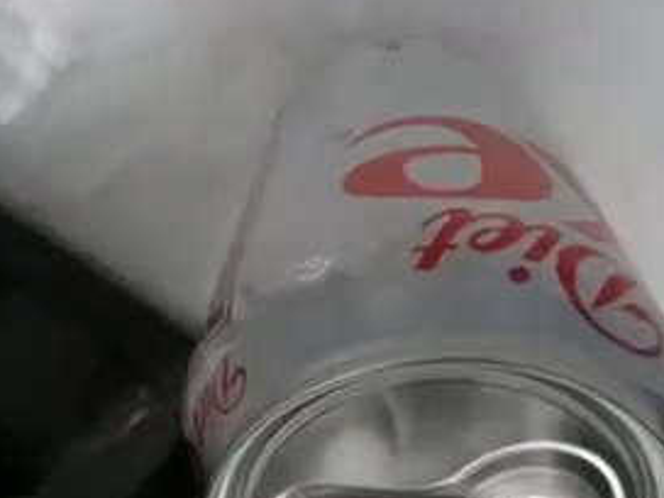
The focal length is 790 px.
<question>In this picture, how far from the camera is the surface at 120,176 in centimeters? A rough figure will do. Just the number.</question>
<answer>20</answer>
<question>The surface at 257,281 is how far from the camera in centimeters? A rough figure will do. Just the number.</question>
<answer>10</answer>
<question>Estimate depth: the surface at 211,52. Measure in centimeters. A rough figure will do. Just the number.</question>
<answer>18</answer>
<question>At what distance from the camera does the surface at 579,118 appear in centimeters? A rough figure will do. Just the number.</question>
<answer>19</answer>
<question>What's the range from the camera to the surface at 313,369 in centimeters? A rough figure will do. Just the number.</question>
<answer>8</answer>
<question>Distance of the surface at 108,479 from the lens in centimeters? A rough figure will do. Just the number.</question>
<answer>8</answer>
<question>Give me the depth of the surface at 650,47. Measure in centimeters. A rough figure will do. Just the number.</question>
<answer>18</answer>
